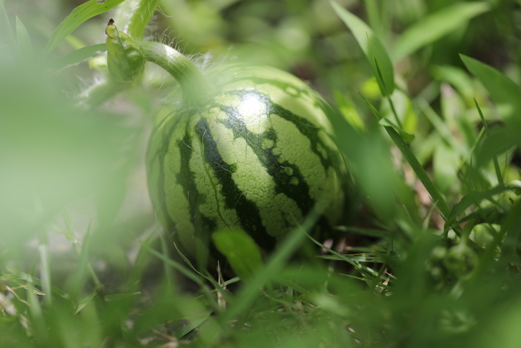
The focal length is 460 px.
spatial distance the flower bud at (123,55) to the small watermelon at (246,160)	2.5 inches.
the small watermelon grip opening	3.1 inches.
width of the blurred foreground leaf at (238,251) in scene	0.5 inches.
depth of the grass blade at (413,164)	7.1 inches.
